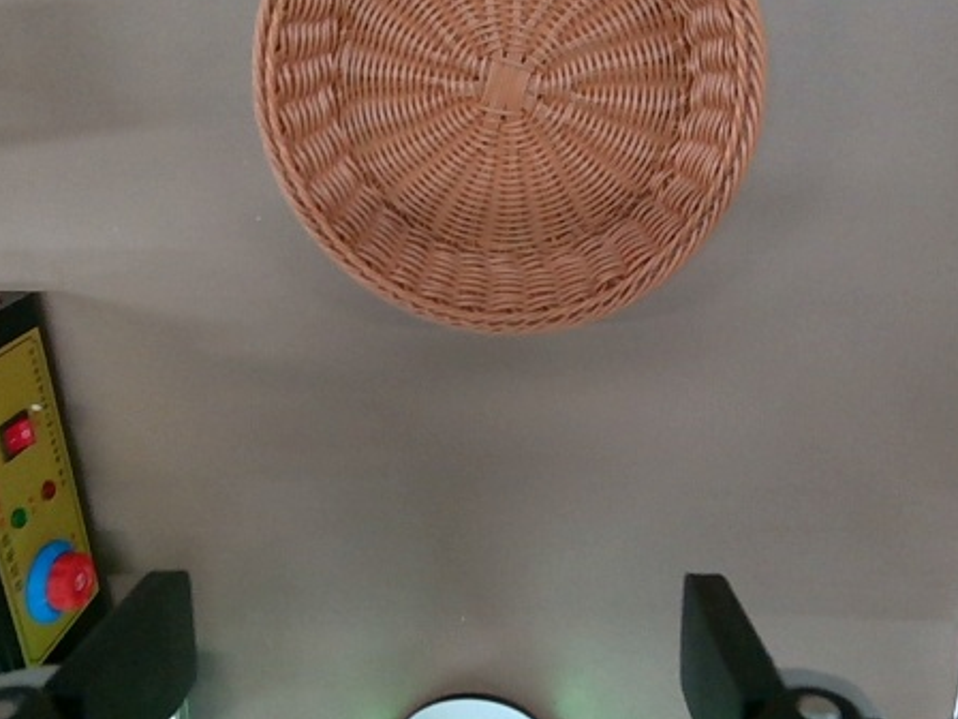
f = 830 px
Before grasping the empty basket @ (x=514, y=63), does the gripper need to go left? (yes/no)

No

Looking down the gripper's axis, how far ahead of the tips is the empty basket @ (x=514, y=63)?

About 0.38 metres

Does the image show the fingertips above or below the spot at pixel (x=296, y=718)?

Above

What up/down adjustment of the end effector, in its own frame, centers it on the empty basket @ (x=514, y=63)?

0.15 metres up

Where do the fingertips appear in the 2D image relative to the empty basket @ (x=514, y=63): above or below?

Below

